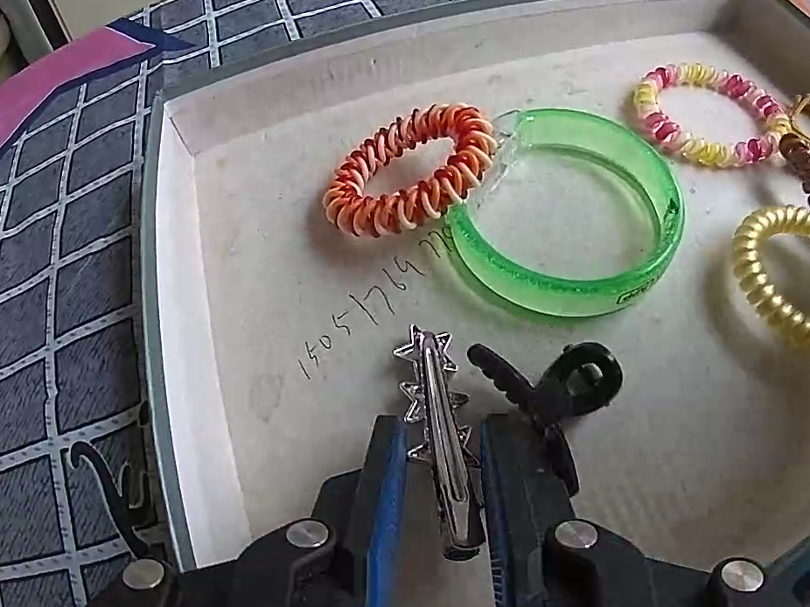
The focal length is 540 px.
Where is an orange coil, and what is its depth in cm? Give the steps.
Location: (358, 213)
Endpoints: (340, 228), (483, 115)
Span in pixels = sqrt((483 - 340)**2 + (228 - 115)**2) = 182 px
Actual span ~ 5.5 cm
Depth = focal length * actual span / span in pixels = 540 * 5.5 / 182 = 16.3 cm
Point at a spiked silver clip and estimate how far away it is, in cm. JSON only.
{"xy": [430, 399], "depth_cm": 13.4}
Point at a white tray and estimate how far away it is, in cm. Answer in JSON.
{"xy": [732, 443], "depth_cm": 13.0}
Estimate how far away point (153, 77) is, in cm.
24.0
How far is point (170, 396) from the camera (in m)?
0.12
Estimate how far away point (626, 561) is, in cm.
6.9
